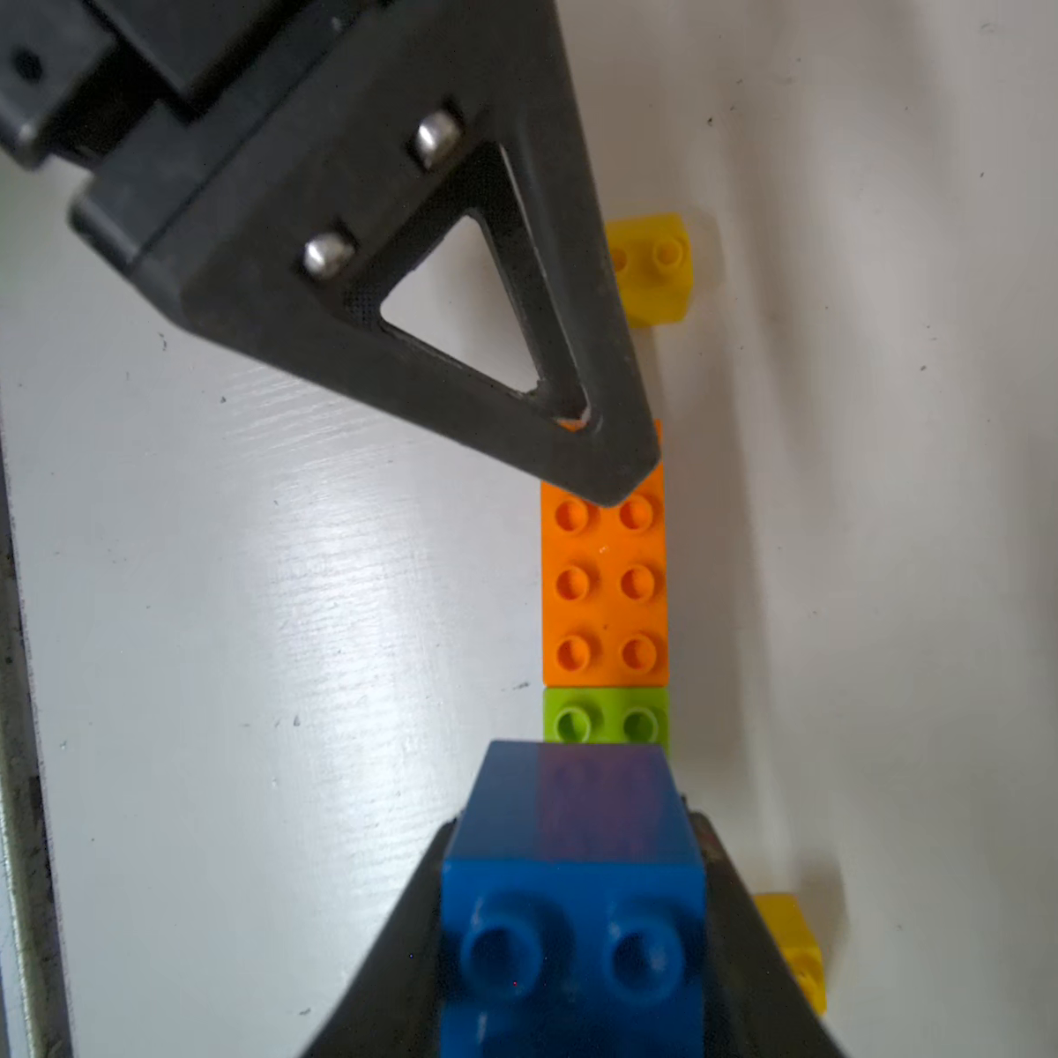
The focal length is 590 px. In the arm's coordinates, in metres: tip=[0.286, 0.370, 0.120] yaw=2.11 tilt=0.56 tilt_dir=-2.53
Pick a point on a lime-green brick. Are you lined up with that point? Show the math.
Lime-green brick: at (590, 714)
Going straight down, the gripper lands at: (555, 860)
Offset right in the picture ≈ 0.006 m
Offset up in the picture ≈ 0.013 m
Picture right, in the arm's axes = (cos(yaw), sin(yaw)) = (cos(2.11), sin(2.11)) = (-0.513, 0.858)
Picture up, in the arm's axes = (-sin(yaw), cos(yaw)) = (-0.858, -0.513)
Move = offset right · picture right + offset up · picture up = 0.006 · (-0.513, 0.858) + 0.013 · (-0.858, -0.513) = (-0.014, -0.002) m
New position = tip + move = (0.286, 0.370) + (-0.014, -0.002) = (0.272, 0.368) m
Length of the move = √((-0.014)² + (-0.002)²) = 0.014 m
Lined up (within 0.02 m)? 0.014 < 0.02, so yes
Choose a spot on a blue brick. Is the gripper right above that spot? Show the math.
Blue brick: at (573, 872)
Going straight down, the gripper lands at: (555, 860)
Offset right in the picture ≈ 0.003 m
Offset up in the picture ≈ 0.009 m (as if seen from straight overhead; perspective puts the point's pixel below the landing spot)
Picture right, in the arm's axes = (cos(yaw), sin(yaw)) = (cos(2.11), sin(2.11)) = (-0.513, 0.858)
Picture up, in the arm's axes = (-sin(yaw), cos(yaw)) = (-0.858, -0.513)
Move = offset right · picture right + offset up · picture up = 0.003 · (-0.513, 0.858) + 0.009 · (-0.858, -0.513) = (-0.009, -0.002) m
New position = tip + move = (0.286, 0.370) + (-0.009, -0.002) = (0.277, 0.368) m
Length of the move = √((-0.009)² + (-0.002)²) = 0.009 m
Lined up (within 0.02 m)? 0.009 < 0.02, so yes
